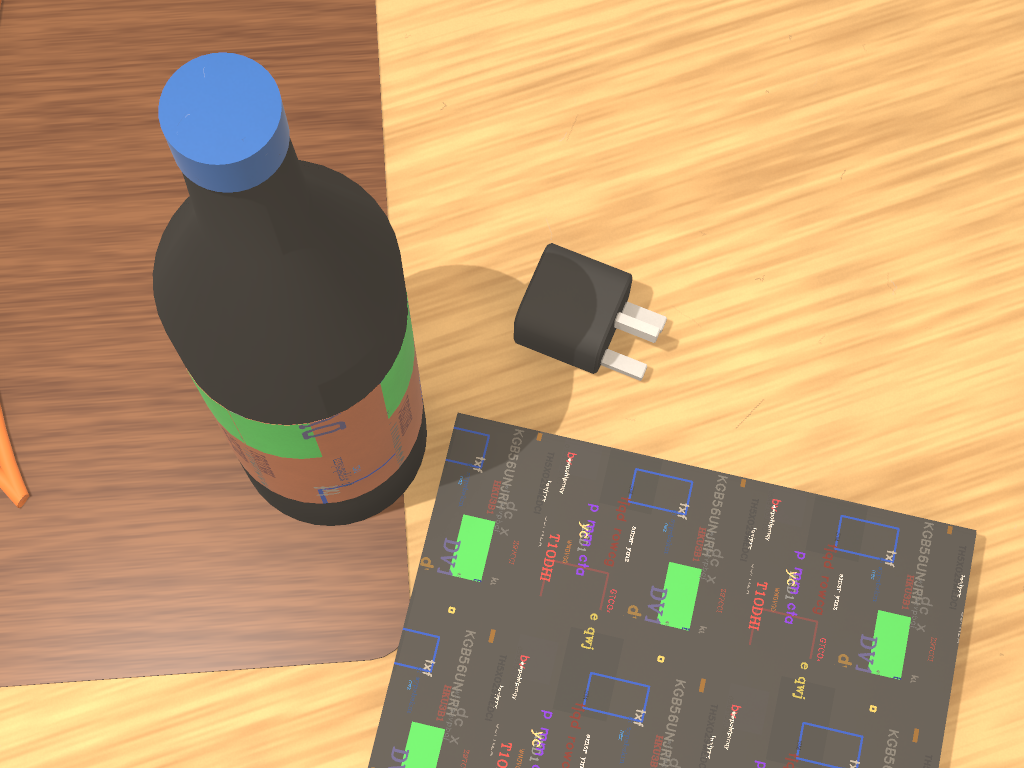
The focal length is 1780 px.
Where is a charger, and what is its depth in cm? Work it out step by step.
Location: (582, 313)
Edges: (526, 290), (655, 340)
Apparent span = √((655 − 526)² + (340 − 290)²) = 138 px
Real span ≈ 5.5 cm
Depth = focal length × real span ÷ apparent span = 1780 × 5.5 ÷ 138 = 70.9 cm
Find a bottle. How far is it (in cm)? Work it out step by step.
Location: (286, 302)
Edges: (175, 348), (391, 227)
Apparent span = √((391 − 175)² + (348 − 227)²) = 248 px
Real span ≈ 7.5 cm
Depth = focal length × real span ÷ apparent span = 1780 × 7.5 ÷ 248 = 53.8 cm
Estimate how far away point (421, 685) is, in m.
0.677
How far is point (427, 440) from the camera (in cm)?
72.3
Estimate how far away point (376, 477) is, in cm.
66.2
